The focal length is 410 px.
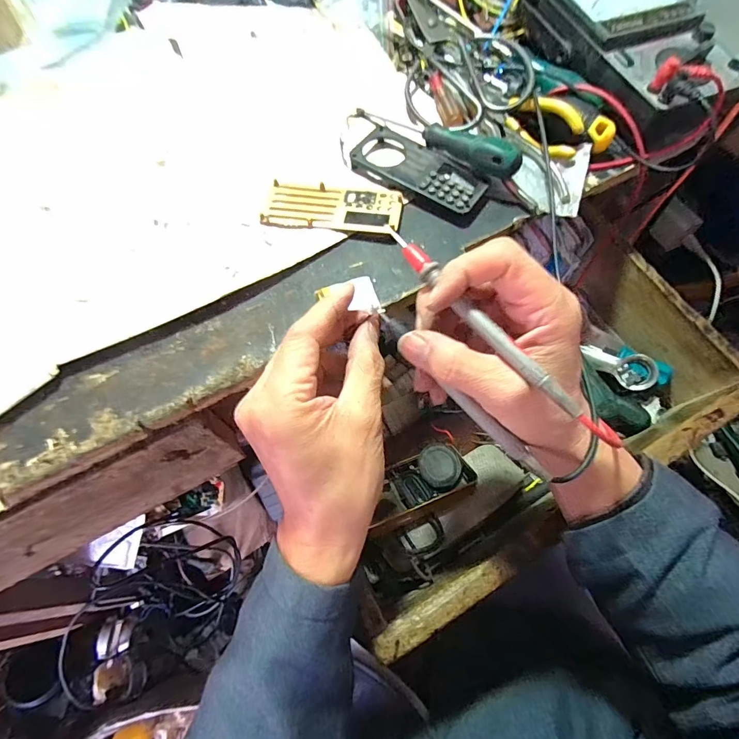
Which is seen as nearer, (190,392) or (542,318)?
(542,318)

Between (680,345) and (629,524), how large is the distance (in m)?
0.237

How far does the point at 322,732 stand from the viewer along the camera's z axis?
23.7 centimetres

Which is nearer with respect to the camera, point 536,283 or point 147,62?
point 536,283

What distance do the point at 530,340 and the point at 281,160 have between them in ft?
0.832

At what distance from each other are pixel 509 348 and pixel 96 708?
0.970m

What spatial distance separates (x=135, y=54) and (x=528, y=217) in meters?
0.383

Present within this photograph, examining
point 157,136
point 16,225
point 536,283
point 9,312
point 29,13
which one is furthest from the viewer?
point 29,13

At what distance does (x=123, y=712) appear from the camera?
741 millimetres

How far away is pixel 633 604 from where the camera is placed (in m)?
0.263

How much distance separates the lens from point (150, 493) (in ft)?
1.266

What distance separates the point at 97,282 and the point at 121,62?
235 millimetres

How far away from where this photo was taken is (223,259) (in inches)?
11.63

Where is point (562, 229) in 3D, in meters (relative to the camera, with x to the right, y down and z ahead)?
(0.205, -0.148, 0.432)

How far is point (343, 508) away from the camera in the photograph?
0.214 metres

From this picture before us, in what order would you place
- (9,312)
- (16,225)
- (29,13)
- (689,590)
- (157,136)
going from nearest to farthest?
(689,590), (9,312), (16,225), (157,136), (29,13)

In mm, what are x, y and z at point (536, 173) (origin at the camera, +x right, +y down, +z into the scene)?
(137, -161, 335)

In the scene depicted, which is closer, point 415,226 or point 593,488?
point 593,488

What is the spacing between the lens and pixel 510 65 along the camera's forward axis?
348 mm

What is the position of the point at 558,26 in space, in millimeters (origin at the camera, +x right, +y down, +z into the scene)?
(164, -298, 354)

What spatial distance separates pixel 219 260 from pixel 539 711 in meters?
0.447

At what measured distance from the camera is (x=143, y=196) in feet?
1.069

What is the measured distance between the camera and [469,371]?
21.1cm
